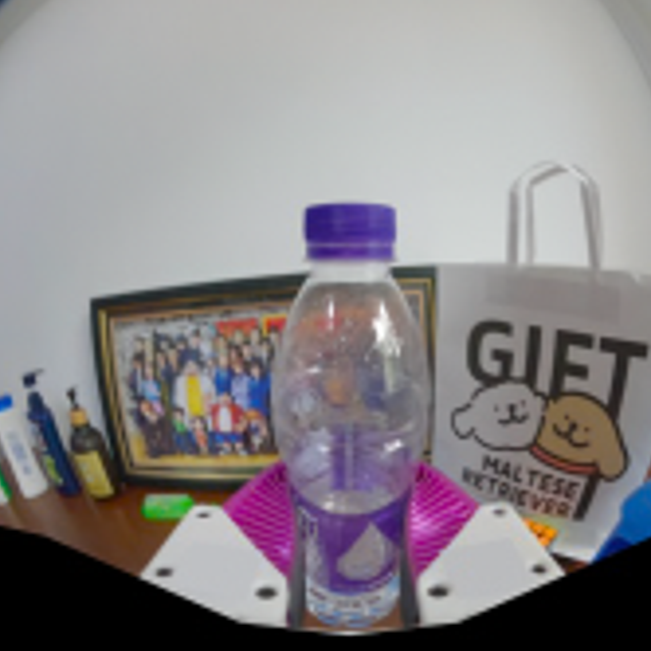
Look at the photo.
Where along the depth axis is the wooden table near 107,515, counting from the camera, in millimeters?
411 mm
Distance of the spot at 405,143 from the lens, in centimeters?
53.0 cm
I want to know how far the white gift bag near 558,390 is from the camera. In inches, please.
11.2 in
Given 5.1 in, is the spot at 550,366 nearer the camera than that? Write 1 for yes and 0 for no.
0
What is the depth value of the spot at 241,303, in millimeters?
529 mm
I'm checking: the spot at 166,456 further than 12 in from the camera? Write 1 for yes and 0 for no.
1
